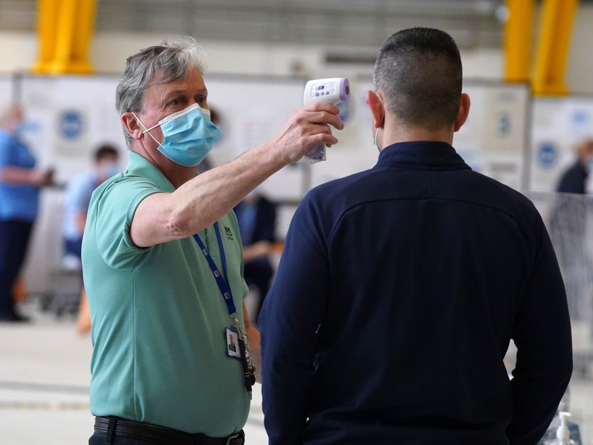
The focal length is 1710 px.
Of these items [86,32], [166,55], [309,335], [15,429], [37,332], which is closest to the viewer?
[309,335]

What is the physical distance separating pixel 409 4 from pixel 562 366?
23.0 m

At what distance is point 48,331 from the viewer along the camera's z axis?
14275mm

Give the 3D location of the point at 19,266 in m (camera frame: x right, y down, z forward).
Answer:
(-2.37, 0.38, 14.65)

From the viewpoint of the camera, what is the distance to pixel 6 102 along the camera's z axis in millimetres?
17612

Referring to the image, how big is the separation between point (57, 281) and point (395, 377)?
49.7 ft

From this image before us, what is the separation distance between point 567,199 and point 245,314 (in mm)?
2354

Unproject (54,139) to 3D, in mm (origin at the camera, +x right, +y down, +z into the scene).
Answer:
(-2447, -837, 17331)

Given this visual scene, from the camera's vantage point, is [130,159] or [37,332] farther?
[37,332]

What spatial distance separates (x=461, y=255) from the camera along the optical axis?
273 centimetres

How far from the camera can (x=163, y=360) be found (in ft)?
11.0

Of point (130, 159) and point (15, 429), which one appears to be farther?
point (15, 429)

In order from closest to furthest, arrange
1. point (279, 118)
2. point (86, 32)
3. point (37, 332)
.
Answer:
point (37, 332) → point (279, 118) → point (86, 32)

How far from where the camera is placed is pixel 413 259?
2713 millimetres

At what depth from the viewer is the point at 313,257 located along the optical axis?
2.72m

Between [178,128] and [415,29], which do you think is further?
[178,128]

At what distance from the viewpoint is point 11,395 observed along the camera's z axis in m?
9.35

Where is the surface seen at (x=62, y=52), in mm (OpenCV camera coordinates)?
(-3054, -2220, 22378)

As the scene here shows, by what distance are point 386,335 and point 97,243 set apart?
794 mm

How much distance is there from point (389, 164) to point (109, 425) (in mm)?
918

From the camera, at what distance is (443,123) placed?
2822 mm

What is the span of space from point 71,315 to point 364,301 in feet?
45.5

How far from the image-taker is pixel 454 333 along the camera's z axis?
2.75 meters
